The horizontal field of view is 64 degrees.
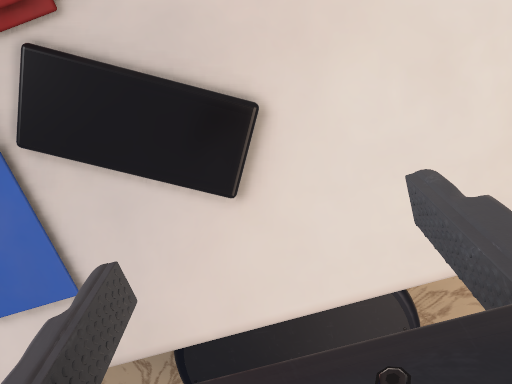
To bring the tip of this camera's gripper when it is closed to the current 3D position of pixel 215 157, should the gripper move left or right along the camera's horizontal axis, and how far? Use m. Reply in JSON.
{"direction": "left", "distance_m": 0.029}

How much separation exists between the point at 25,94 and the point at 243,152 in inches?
5.56

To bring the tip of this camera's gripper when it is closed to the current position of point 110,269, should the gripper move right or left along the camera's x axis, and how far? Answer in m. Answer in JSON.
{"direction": "left", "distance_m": 0.056}

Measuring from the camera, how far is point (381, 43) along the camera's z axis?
9.93 inches

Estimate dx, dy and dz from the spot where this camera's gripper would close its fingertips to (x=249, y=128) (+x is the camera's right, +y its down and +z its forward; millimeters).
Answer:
(-7, -60, 109)

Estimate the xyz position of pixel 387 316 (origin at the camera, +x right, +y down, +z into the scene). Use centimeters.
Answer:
(29.2, 27.7, 91.2)

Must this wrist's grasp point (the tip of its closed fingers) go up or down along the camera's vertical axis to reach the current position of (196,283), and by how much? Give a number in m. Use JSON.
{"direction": "down", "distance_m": 0.051}

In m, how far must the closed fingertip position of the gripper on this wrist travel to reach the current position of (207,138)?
0.128

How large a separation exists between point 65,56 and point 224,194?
0.426 feet

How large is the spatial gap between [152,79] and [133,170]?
62 mm

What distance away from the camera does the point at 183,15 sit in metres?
0.248

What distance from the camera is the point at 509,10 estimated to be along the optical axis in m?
0.245

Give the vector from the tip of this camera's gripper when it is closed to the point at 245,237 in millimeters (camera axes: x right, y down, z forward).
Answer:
(-10, 14, 145)

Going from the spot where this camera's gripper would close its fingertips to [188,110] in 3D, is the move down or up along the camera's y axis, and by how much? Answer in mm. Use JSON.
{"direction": "up", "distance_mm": 70}

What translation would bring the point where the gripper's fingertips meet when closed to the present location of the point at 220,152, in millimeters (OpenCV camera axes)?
(-26, -45, 114)

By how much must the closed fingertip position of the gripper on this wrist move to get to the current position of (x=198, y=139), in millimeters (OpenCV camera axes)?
(-40, -53, 111)

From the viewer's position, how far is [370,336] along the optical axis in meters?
0.932

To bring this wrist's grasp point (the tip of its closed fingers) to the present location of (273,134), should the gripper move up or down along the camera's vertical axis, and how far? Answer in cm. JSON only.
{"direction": "up", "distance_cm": 5.7}

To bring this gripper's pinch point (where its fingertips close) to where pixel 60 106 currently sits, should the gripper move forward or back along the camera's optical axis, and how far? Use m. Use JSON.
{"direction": "forward", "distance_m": 0.105}

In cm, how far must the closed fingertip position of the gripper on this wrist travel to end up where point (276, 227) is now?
14.3
